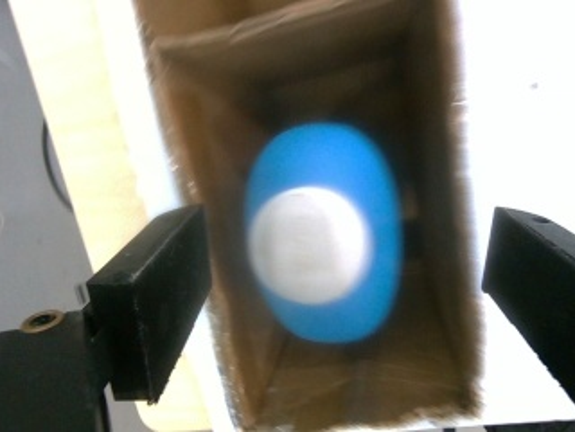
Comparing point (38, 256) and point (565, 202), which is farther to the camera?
point (38, 256)

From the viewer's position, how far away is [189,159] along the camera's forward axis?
143 mm

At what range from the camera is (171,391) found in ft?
1.224

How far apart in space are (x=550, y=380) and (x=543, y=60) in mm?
238

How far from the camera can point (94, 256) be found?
37.2 centimetres

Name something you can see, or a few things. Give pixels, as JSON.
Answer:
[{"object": "white cap", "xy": [309, 245]}, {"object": "bottle", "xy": [322, 315]}]

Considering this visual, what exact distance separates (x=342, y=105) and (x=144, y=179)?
0.572 feet

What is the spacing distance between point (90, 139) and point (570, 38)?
1.224 feet

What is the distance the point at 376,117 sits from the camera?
0.274 metres

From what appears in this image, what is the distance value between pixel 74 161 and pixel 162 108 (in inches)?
10.29

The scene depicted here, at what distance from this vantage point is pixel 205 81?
165mm

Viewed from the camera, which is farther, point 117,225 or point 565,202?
point 117,225

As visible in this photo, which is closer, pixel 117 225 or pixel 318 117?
pixel 318 117

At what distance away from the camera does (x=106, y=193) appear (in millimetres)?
354

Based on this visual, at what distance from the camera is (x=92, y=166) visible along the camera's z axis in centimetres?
35.1

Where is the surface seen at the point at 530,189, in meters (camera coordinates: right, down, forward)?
(0.174, -0.019, 0.268)

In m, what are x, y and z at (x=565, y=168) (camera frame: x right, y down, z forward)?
(0.194, -0.033, 0.260)

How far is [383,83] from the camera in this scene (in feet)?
0.878
